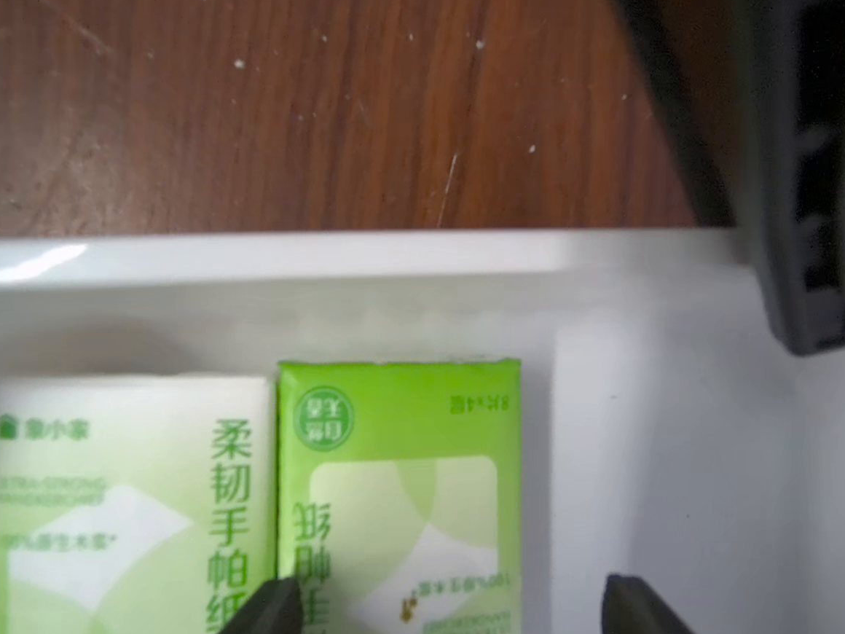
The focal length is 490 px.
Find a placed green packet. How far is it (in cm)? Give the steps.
Pixel: (398, 438)
Endpoints: (277, 548), (520, 547)
Size in pixels = √((520 - 277)² + (548 - 547)²) = 243 px
Real size ≈ 4.8 cm
Distance from the camera = focal length · real size / size in pixels = 490 · 4.8 / 243 = 9.7 cm
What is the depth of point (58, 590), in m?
0.083
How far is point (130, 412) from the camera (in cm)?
8.5
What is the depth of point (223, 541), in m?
0.088
